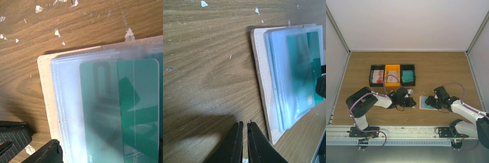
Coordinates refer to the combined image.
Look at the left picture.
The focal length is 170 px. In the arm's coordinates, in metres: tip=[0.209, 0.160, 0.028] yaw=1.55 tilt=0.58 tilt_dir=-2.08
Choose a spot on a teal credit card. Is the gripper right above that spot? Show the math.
Teal credit card: at (137, 129)
Going straight down, the gripper lands at: (109, 146)
Gap right in the picture ≈ 0.018 m
Gap up in the picture ≈ 0.016 m
Picture right, in the arm's axes = (cos(yaw), sin(yaw)) = (cos(1.55), sin(1.55)) = (0.021, 1.000)
Picture up, in the arm's axes = (-sin(yaw), cos(yaw)) = (-1.000, 0.021)
Move = gap right × picture right + gap up × picture up = 0.018 × (0.021, 1.000) + 0.016 × (-1.000, 0.021) = (-0.016, 0.018) m
Target = tip + move = (0.209, 0.160) + (-0.016, 0.018) = (0.193, 0.178) m
Length of the move = √((-0.016)² + 0.018²) = 0.024 m
Lined up (within 0.02 m)? 0.024 ≥ 0.02, so no
